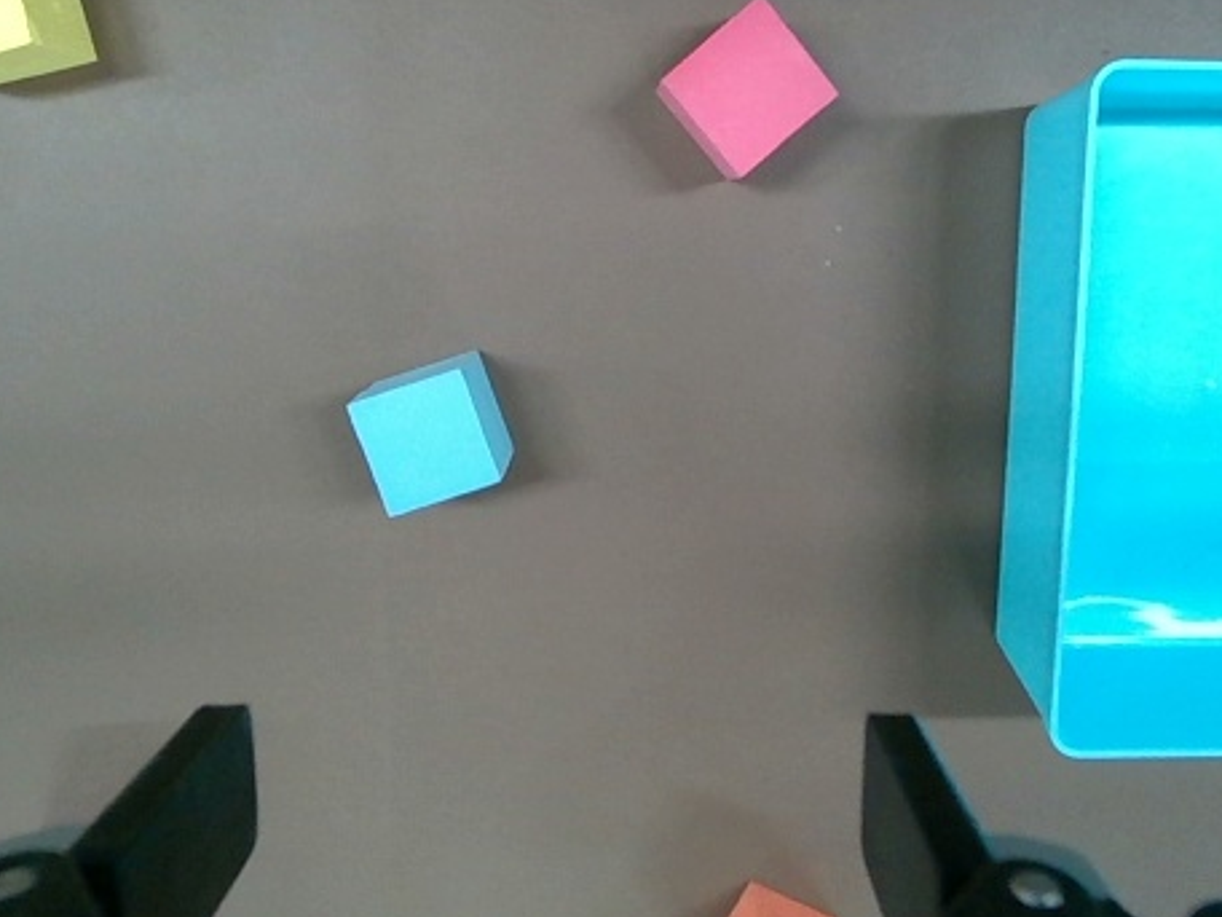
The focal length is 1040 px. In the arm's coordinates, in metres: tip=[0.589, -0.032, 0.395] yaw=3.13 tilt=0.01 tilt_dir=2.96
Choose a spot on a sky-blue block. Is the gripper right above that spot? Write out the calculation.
Sky-blue block: at (430, 422)
Going straight down, the gripper lands at: (604, 383)
Error right in the image: about -0.083 m
Error up in the image: about -0.009 m
Image right, in the arm's axes = (cos(yaw), sin(yaw)) = (cos(3.13), sin(3.13)) = (-1.000, 0.012)
Image up, in the arm's axes = (-sin(yaw), cos(yaw)) = (-0.012, -1.000)
Move = error right * image right + error up * image up = -0.083 * (-1.000, 0.012) + (-0.009) * (-0.012, -1.000) = (0.083, 0.008) m
Target = tip + move = (0.589, -0.032) + (0.083, 0.008) = (0.672, -0.024) m
Distance to move = sqrt(0.083^2 + 0.008^2) = 0.083 m
Lined up (within 0.02 m)? 0.083 >= 0.02, so no
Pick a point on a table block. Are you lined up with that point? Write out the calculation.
Table block: at (751, 84)
Going straight down, the gripper lands at: (604, 383)
Error right in the image: about 0.070 m
Error up in the image: about 0.147 m
Image right, in the arm's axes = (cos(yaw), sin(yaw)) = (cos(3.13), sin(3.13)) = (-1.000, 0.012)
Image up, in the arm's axes = (-sin(yaw), cos(yaw)) = (-0.012, -1.000)
Move = error right * image right + error up * image up = 0.070 * (-1.000, 0.012) + 0.147 * (-0.012, -1.000) = (-0.072, -0.146) m
Target = tip + move = (0.589, -0.032) + (-0.072, -0.146) = (0.517, -0.178) m
Distance to move = sqrt((-0.072)^2 + (-0.146)^2) = 0.163 m
Lined up (within 0.02 m)? 0.163 >= 0.02, so no
